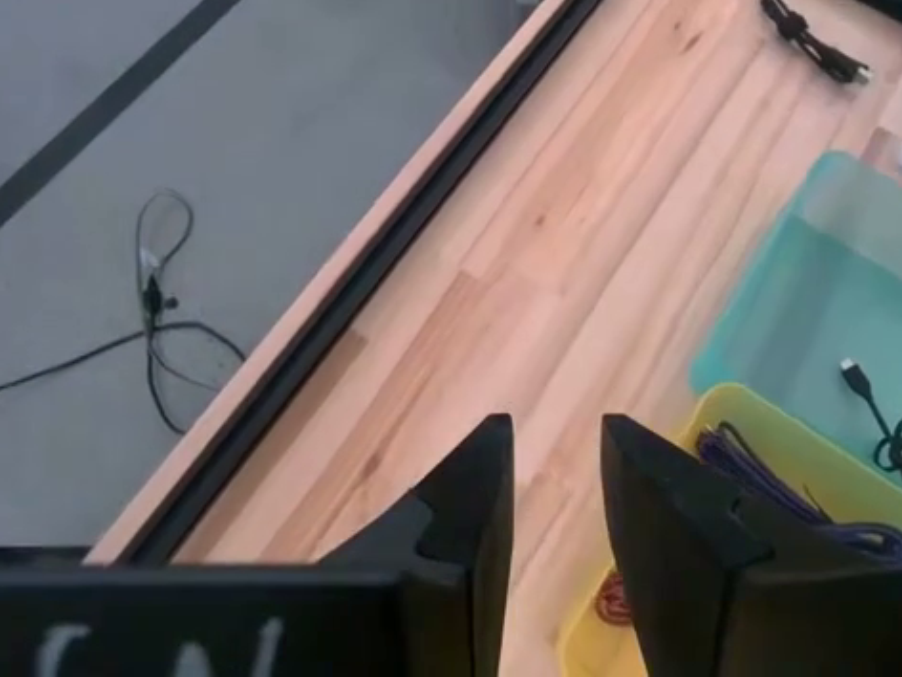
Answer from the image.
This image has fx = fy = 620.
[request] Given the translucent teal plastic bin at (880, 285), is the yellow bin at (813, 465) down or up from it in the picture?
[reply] down
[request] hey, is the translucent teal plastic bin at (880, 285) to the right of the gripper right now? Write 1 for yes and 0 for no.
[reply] 1
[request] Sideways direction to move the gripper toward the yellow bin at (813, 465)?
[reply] right
